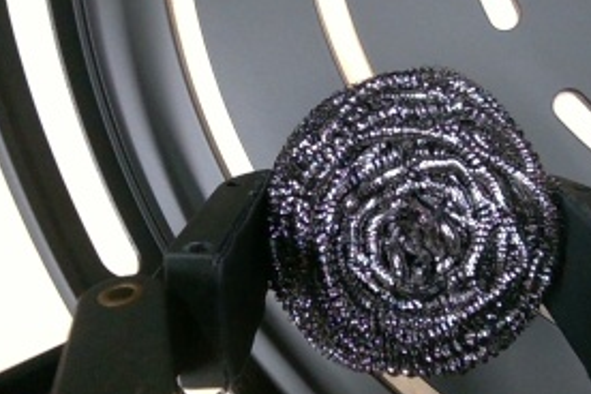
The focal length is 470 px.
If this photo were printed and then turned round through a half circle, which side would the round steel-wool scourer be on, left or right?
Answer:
Left.
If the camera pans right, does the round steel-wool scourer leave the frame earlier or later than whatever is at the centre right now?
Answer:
Later.
